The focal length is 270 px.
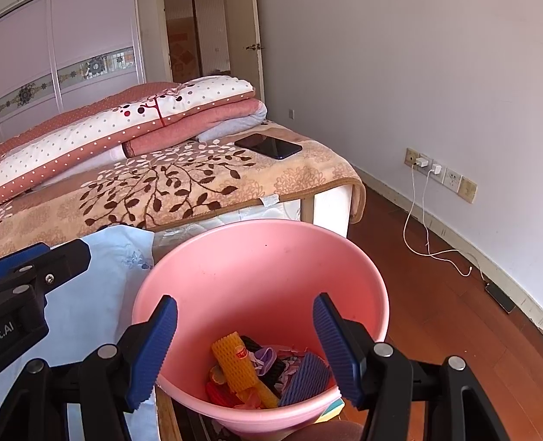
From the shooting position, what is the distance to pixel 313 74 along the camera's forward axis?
67.55 inches

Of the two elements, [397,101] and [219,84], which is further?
[397,101]

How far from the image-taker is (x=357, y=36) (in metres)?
1.196

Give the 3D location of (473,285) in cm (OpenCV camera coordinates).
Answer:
(81.5, 24.5, 81.6)

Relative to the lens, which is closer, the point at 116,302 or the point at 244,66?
the point at 116,302

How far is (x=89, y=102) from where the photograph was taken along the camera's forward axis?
192.0 centimetres

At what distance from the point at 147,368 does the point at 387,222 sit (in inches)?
50.43

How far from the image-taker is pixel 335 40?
4.490 ft

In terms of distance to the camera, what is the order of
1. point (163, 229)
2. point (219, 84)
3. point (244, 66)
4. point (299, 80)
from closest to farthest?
point (163, 229) → point (219, 84) → point (299, 80) → point (244, 66)

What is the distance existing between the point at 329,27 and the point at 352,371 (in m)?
1.864

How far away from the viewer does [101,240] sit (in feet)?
1.089

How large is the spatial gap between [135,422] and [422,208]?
134.6 cm

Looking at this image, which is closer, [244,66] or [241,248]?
[241,248]

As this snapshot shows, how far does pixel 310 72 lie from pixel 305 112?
0.338m

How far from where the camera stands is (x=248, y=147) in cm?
57.3

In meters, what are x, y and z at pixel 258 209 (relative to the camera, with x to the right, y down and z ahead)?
(-0.025, -0.021, 0.503)

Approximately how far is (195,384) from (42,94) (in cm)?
287.8

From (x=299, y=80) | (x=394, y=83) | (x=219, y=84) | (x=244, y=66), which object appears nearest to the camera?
(x=219, y=84)

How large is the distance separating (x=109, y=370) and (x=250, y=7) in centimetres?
289.4

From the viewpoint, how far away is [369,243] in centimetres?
107.6

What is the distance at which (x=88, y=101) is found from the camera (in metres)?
1.909

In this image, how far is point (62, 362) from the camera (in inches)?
6.92

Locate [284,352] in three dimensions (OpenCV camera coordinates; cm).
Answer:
(2.3, 20.3, 37.6)
